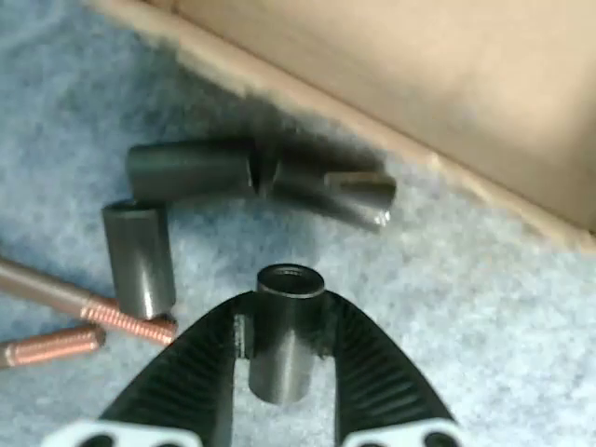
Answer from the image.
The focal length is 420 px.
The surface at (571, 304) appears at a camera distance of 0.148 metres.
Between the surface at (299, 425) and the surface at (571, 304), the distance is 0.109 metres.
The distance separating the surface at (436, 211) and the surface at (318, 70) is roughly 0.059 metres.
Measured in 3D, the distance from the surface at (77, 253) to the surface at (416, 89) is 0.124 metres.
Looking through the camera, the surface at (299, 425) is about 0.164 metres away.
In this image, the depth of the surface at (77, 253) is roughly 0.145 metres.
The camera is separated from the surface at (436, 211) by 0.139 metres.
